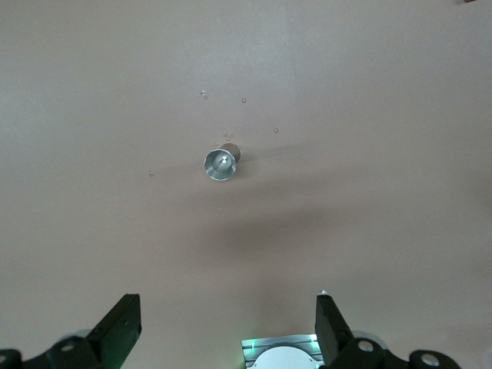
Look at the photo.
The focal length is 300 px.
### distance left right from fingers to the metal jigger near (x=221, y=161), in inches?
I'd say 1.3 in left.

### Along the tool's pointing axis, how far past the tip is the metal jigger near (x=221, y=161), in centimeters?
I'd say 29.3 cm.

